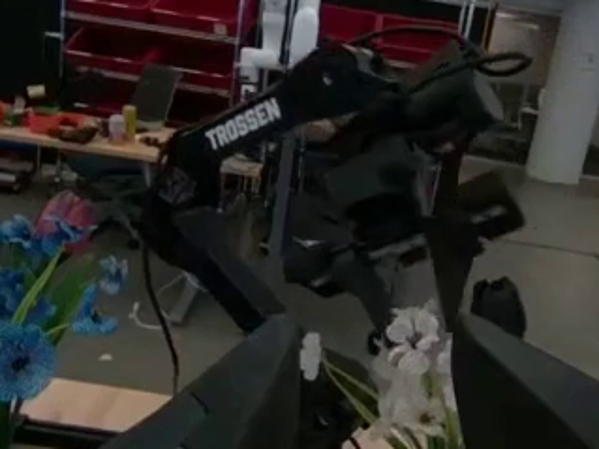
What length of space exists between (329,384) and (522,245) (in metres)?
4.291

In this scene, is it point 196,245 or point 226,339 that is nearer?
point 196,245

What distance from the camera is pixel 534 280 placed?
3829mm

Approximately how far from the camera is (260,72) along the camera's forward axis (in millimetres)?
2554

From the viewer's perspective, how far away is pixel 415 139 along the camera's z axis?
0.497 m

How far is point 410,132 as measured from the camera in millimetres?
501

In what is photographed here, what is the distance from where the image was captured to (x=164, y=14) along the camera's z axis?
3.737m

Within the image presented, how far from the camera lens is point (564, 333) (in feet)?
10.154

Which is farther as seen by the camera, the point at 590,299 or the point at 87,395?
the point at 590,299

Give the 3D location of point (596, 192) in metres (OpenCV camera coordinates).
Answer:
(2.816, -0.303, 5.634)

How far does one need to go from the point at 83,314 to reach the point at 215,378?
1.019ft

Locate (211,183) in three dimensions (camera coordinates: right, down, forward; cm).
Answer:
(-9.4, -4.4, 66.4)

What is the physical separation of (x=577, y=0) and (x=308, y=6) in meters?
3.825

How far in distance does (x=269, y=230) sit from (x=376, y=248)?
2974 millimetres

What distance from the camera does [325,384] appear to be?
58.6 cm

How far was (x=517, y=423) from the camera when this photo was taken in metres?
0.076

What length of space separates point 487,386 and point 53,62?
4.761 meters

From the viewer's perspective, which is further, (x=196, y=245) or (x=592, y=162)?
(x=592, y=162)

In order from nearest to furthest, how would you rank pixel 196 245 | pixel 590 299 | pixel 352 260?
pixel 352 260 < pixel 196 245 < pixel 590 299

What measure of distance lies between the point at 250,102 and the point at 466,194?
0.237 metres

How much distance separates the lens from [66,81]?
3.464 meters

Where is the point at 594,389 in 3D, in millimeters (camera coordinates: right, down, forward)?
(37, 21, 73)

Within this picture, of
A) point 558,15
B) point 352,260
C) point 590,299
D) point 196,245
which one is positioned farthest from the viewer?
point 558,15
